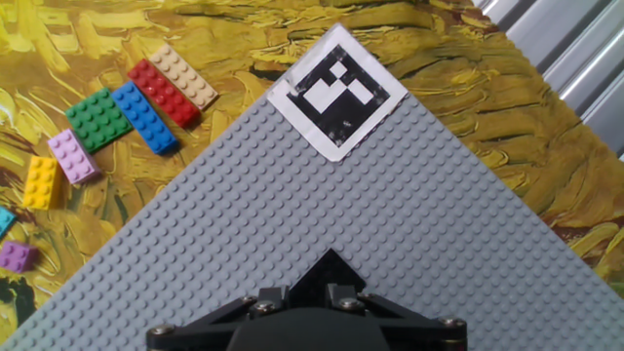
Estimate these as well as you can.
Can you tell how far the black-and-white square marker at (335, 92) is from the camera, in inches? Answer: I'd say 11.7 in.
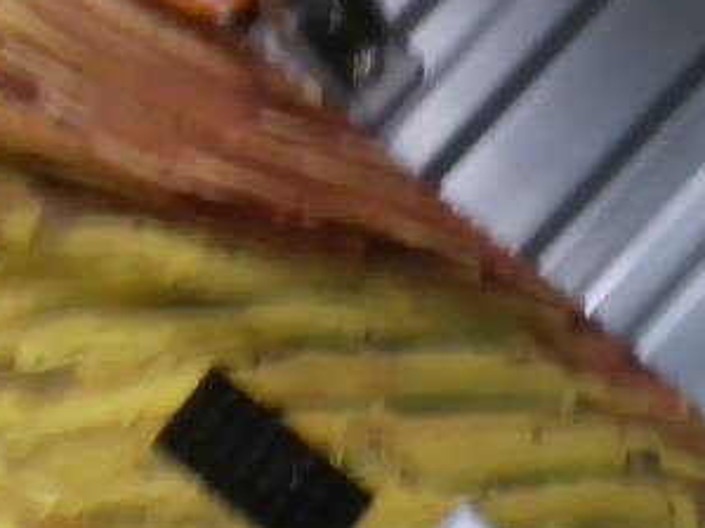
Can you tell how far the flat black Lego block at (262, 467) is from the camera, in inches? Answer: I'd say 12.7 in.
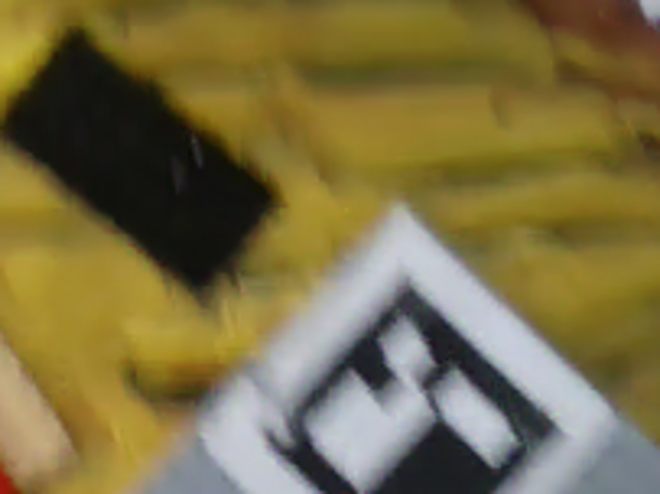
Can you tell how far the flat black block at (134, 154) is from the camera, in inches? Answer: I'd say 13.2 in.
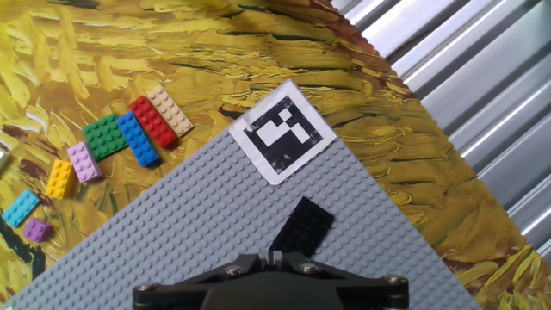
Can you tell how far the black block at (300, 228) is from the camera, in inches? Answer: I'd say 12.8 in.
